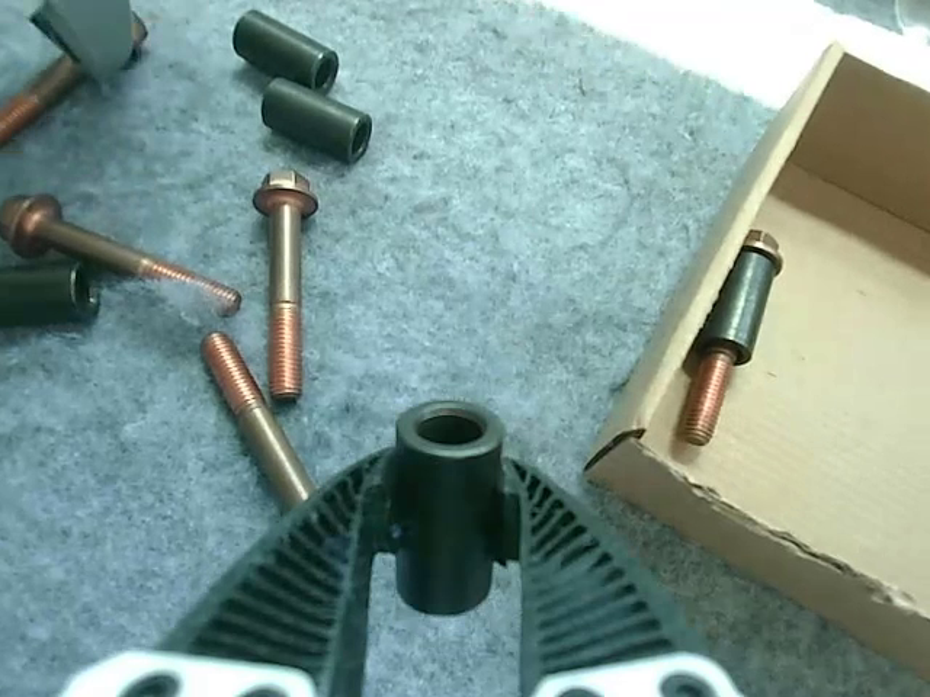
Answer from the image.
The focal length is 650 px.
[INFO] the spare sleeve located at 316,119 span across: 1.8 cm.
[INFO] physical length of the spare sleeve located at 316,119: 3.8 cm.
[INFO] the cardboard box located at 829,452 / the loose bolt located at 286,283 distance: 17.9 cm.
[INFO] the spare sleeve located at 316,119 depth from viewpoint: 22.3 cm.
